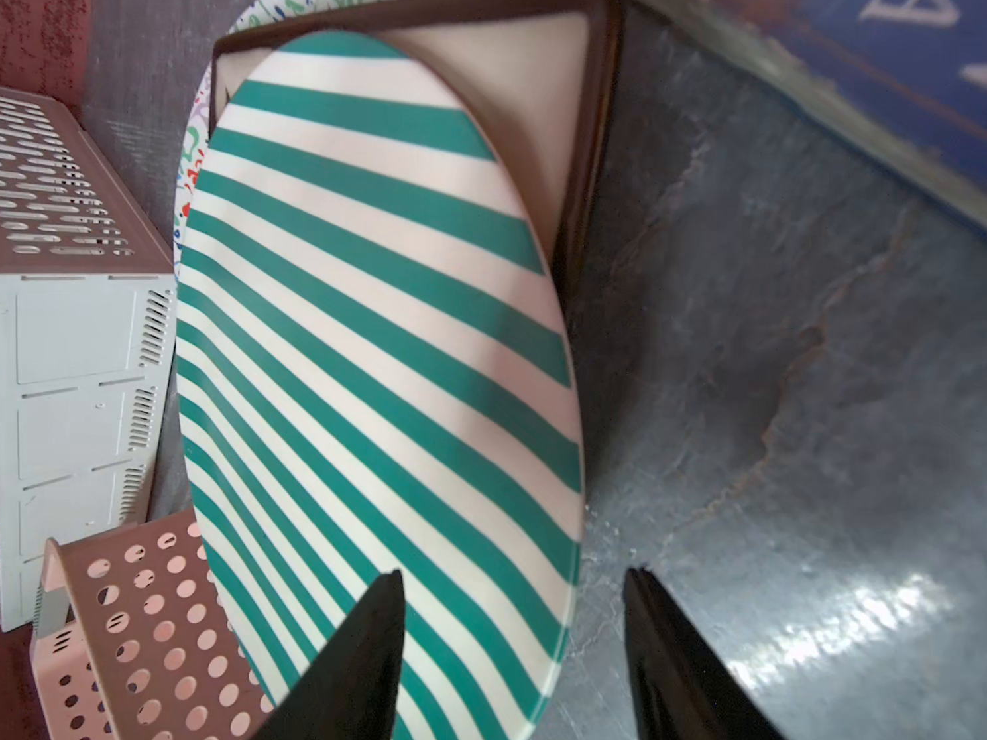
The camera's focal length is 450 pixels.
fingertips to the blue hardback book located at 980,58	12.5 centimeters
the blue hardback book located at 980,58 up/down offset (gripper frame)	up by 9.4 centimeters
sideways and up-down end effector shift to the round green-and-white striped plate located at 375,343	left by 4.3 centimeters, then up by 2.5 centimeters
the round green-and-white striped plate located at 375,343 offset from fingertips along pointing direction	6.5 centimeters
